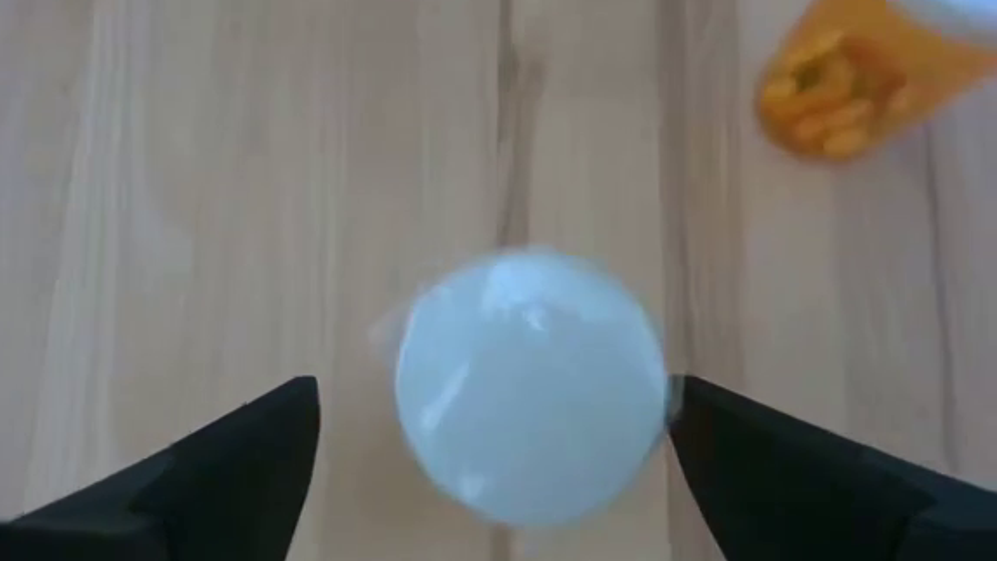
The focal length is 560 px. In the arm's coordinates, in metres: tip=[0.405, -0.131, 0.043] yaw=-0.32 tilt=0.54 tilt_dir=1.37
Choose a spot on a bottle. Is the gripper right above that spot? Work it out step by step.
Bottle: at (886, 51)
Spot straight below the gripper: (497, 404)
Gap right in the image ≈ 0.082 m
Gap up in the image ≈ 0.071 m
Image right, in the arm's axes = (cos(yaw), sin(yaw)) = (cos(-0.32), sin(-0.32)) = (0.949, -0.315)
Image up, in the arm's axes = (-sin(yaw), cos(yaw)) = (0.315, 0.949)
Move = gap right · image right + gap up · image up = 0.082 · (0.949, -0.315) + 0.071 · (0.315, 0.949) = (0.100, 0.042) m
New position = tip + move = (0.405, -0.131) + (0.100, 0.042) = (0.505, -0.089) m
Distance to move = √(0.100² + 0.042²) = 0.108 m
Lined up (within 0.02 m)? 0.108 ≥ 0.02, so no
